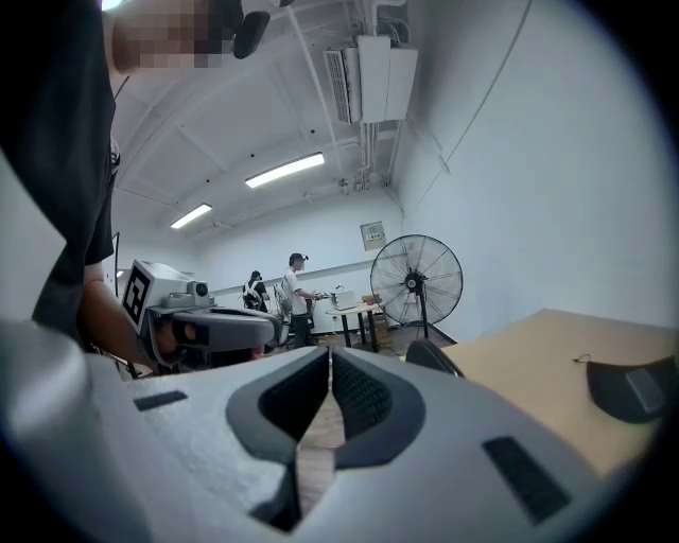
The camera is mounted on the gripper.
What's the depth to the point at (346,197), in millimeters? Maybe 3479 millimeters.
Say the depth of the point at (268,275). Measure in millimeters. Around 3771 millimeters.
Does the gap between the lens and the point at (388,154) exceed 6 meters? No
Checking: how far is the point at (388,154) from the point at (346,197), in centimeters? Around 131 centimeters, point to point.
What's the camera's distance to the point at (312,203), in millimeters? Approximately 3607 millimeters.
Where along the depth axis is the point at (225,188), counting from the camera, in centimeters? 279 centimeters from the camera.
